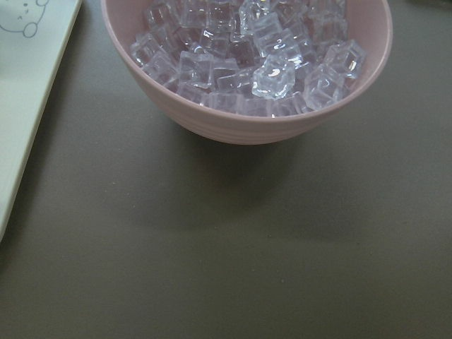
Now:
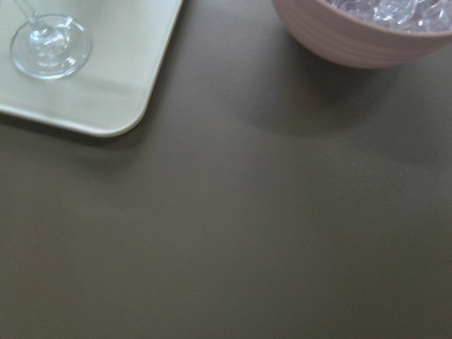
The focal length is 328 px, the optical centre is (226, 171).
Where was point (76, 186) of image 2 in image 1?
out of view
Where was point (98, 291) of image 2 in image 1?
out of view
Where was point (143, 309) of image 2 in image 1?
out of view
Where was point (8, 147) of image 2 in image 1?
out of view
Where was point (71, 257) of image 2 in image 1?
out of view
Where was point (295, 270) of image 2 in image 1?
out of view
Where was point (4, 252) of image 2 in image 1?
out of view
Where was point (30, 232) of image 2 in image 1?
out of view
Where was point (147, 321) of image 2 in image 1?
out of view
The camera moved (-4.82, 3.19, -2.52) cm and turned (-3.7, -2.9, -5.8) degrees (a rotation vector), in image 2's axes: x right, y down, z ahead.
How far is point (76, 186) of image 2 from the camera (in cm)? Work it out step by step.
In image 1: out of view, so can't triangulate
Estimated depth: about 26.6 cm
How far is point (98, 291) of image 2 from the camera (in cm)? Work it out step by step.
In image 1: out of view, so can't triangulate
Estimated depth: about 24.3 cm
